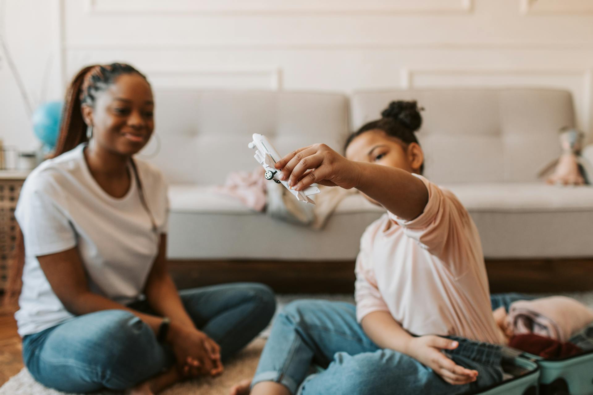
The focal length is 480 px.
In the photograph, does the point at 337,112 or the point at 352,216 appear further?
the point at 337,112

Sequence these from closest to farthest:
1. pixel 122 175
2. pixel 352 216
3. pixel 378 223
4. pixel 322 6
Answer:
1. pixel 378 223
2. pixel 122 175
3. pixel 352 216
4. pixel 322 6

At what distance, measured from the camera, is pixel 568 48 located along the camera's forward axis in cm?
227

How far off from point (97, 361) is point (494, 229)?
1.10m

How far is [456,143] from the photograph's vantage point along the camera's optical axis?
1.06m

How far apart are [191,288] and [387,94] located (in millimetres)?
1039

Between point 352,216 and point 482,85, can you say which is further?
point 482,85

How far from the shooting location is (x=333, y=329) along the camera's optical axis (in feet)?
2.93

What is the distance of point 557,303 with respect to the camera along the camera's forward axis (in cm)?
101

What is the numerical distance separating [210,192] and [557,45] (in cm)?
181

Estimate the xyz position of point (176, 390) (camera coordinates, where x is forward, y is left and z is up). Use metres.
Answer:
(0.94, 0.23, -0.38)

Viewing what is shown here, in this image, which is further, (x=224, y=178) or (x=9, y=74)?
(x=9, y=74)

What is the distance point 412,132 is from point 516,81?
1.84 m

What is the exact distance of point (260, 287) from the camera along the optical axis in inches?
44.8

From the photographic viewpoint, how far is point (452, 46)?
2264 millimetres

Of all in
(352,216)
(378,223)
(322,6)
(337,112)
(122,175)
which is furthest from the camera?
(322,6)

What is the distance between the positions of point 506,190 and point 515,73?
114 cm

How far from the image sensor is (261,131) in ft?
5.44

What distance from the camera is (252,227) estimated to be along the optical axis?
1457mm

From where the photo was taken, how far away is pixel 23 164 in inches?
68.9

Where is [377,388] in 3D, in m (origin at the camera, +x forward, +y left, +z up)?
(0.67, -0.11, -0.26)

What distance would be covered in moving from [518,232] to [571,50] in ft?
4.39

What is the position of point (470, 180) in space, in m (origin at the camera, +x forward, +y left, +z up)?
(1.28, -0.46, 0.04)
